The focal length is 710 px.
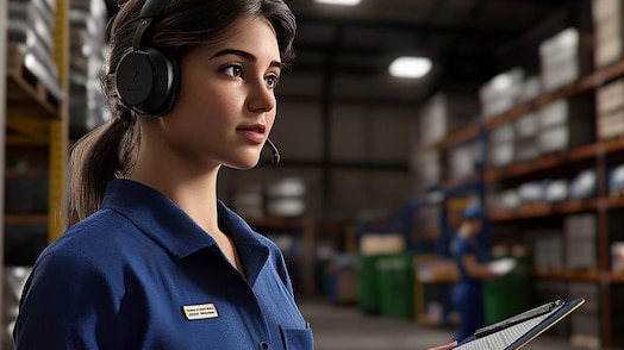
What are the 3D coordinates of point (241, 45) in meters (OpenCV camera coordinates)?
(-0.11, -0.20, 1.10)

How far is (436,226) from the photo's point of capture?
13799 mm

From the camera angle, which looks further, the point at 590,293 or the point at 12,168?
the point at 590,293

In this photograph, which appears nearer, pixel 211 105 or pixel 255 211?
pixel 211 105

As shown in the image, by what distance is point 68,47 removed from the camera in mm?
3514

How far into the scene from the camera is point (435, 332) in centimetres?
1047

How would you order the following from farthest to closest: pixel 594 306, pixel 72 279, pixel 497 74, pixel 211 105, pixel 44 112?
1. pixel 497 74
2. pixel 594 306
3. pixel 44 112
4. pixel 211 105
5. pixel 72 279

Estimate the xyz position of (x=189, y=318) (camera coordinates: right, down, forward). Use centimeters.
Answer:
(-17, 20, 98)

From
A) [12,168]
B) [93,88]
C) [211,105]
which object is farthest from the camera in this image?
[12,168]

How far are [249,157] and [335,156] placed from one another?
18894 mm

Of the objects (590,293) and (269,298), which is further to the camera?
(590,293)

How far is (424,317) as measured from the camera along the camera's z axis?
11925 mm

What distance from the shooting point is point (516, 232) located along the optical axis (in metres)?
12.2

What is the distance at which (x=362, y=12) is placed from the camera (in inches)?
616

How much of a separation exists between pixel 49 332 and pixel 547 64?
32.1ft

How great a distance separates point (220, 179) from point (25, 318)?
18.2 metres

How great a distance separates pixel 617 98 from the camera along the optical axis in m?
8.28

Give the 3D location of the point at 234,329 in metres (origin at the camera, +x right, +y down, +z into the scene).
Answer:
(-0.11, 0.22, 1.02)

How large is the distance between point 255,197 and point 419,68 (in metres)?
5.17

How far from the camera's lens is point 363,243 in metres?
15.3

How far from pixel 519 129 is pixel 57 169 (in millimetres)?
8347

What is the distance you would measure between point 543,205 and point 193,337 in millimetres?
9554

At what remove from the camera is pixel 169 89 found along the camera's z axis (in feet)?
3.49
